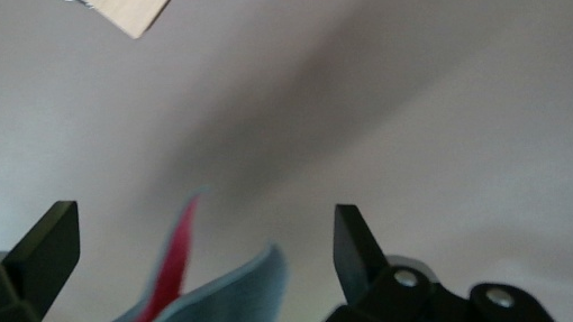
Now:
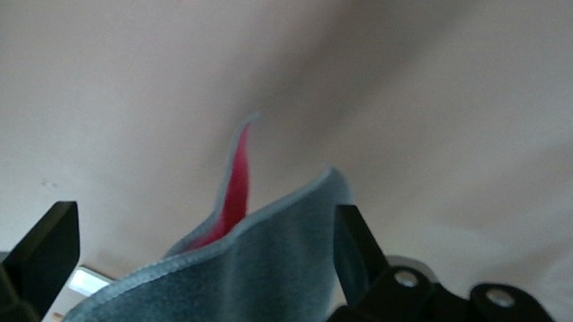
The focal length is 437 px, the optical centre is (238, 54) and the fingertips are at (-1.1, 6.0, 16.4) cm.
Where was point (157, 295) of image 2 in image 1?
out of view
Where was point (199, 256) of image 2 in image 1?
out of view
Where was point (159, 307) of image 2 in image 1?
out of view
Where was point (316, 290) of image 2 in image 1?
out of view
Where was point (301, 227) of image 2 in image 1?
[230, 309]
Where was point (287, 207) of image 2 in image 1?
[219, 289]
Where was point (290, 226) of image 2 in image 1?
[219, 308]
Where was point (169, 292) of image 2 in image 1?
out of view
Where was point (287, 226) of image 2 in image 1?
[216, 308]
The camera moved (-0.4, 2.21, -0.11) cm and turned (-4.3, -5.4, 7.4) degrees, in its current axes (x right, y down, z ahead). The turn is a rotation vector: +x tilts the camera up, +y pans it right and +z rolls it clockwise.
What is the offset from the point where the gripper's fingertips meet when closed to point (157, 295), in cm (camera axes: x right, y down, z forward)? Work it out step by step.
Same point in image 1: out of view, so can't triangulate
Estimated depth ≈ 15.3 cm
Right of the camera ≈ -2.9 cm
Down from the camera ≈ 8.6 cm
From the fingertips = (right, down, depth) - fingertips = (-2.9, 8.6, 15.3) - (-1.1, 6.0, 16.4) = (-1.8, 2.6, -1.1) cm
Between the fingers? no
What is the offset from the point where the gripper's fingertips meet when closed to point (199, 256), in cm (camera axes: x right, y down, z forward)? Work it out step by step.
Same point in image 1: out of view, so can't triangulate
Estimated depth ≈ 16.3 cm
Right of the camera = (x - centre x) · depth / focal length = (199 - 238) · 16.3 / 437 = -1.5 cm
Down from the camera = (y - centre y) · depth / focal length = (256 - 54) · 16.3 / 437 = 7.5 cm
From the fingertips = (right, down, depth) - fingertips = (-1.5, 7.5, 16.3) - (-1.1, 6.0, 16.4) = (-0.4, 1.5, -0.1) cm
Between the fingers? maybe
